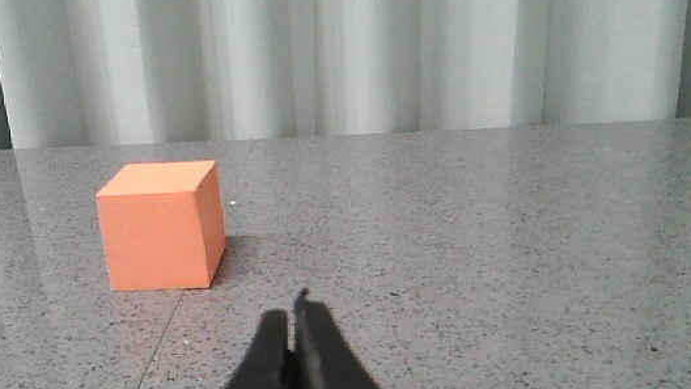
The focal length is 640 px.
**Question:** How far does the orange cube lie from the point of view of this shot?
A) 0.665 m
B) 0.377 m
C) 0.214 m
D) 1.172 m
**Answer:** B) 0.377 m

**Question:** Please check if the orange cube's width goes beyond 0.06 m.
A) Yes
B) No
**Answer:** A) Yes

